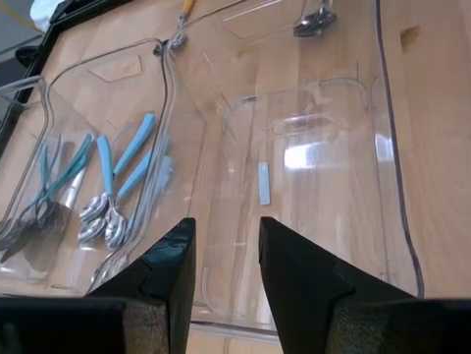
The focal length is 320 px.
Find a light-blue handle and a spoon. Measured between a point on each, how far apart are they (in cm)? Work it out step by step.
Light-blue handle: pixel (142, 134), depth ≈ 40.3 cm
Spoon: pixel (96, 206), depth ≈ 38.9 cm
Gap in the image plane ≈ 10.5 cm
Depth gap = 40.3 - 38.9 = 1.4 cm
Distance = √(gap in the image plane² + depth gap²) = √(10.5² + 1.4²) = 10.6 cm
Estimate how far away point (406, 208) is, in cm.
23.7
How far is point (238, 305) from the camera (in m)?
0.266
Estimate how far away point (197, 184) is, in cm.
34.3
